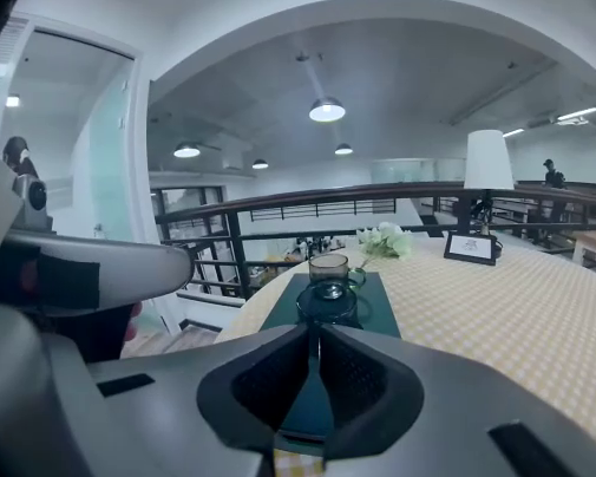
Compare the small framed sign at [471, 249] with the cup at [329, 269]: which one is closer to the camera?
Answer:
I'd say the cup.
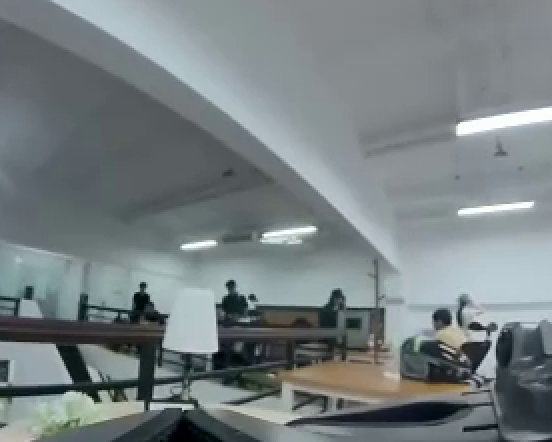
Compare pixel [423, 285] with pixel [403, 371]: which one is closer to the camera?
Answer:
I'd say pixel [403, 371].
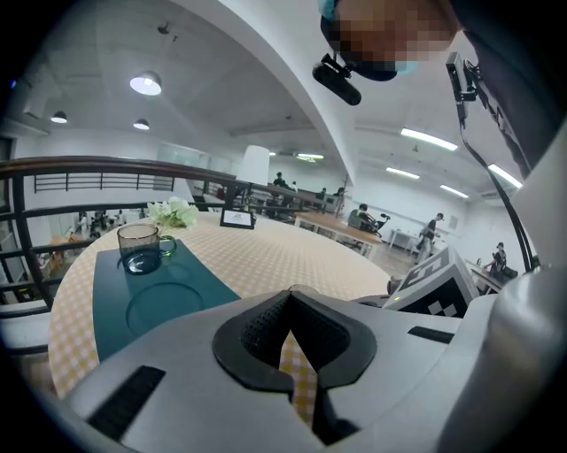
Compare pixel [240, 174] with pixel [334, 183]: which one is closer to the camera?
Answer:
I'd say pixel [240, 174].
